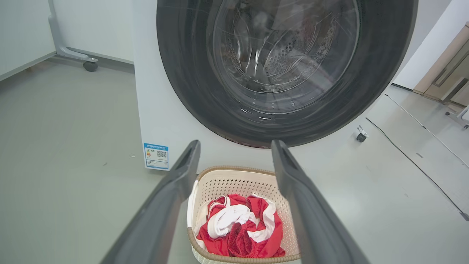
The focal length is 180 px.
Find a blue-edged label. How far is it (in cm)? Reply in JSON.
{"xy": [157, 152], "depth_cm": 53.8}
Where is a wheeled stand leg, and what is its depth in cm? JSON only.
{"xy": [90, 65], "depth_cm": 101.7}
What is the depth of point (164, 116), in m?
0.456
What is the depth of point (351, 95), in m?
0.412
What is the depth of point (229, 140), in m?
0.502
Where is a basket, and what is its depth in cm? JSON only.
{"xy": [224, 180], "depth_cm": 53.9}
